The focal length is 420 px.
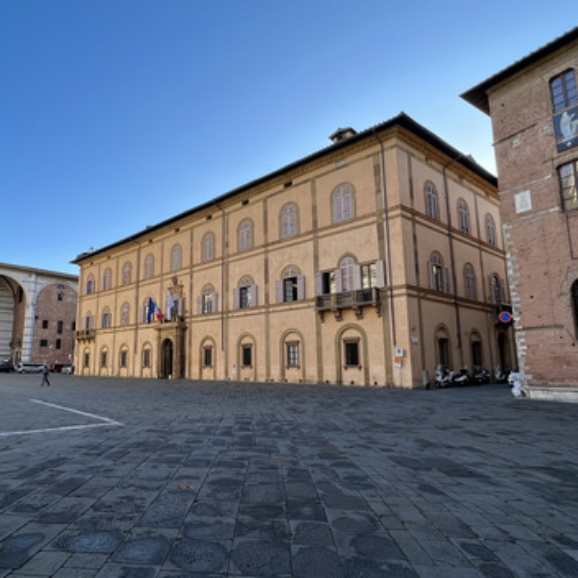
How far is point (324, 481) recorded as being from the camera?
4100 millimetres

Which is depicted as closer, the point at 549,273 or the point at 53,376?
the point at 549,273

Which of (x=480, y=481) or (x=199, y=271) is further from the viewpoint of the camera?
(x=199, y=271)

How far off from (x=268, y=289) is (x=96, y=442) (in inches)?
705

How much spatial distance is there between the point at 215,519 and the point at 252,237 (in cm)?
2239

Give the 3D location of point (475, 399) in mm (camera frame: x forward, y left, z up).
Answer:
(13678, -5615, -3463)

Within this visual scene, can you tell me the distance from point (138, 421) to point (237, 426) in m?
2.11

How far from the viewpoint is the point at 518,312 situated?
49.4ft

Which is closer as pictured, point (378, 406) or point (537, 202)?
point (378, 406)

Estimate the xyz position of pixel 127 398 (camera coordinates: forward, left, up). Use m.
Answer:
(12.83, 5.32, -3.57)

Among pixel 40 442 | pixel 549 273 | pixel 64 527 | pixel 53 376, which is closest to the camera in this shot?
pixel 64 527

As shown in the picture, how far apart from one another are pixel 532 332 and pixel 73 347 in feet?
141

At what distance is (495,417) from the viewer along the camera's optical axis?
9.45 metres

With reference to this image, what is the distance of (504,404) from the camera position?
482 inches

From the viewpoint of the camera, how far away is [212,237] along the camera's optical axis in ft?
87.6

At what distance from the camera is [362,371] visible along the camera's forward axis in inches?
763

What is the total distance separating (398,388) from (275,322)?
7.56m

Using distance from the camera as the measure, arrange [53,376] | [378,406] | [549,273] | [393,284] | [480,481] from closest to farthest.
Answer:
1. [480,481]
2. [378,406]
3. [549,273]
4. [393,284]
5. [53,376]

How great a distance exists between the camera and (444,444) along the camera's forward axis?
6.32 metres

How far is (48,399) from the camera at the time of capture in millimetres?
11938

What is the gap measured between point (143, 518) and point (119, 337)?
32402 millimetres

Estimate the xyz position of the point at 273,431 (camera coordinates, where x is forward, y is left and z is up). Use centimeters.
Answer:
(689, 30, -238)

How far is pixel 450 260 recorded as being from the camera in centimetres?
2237
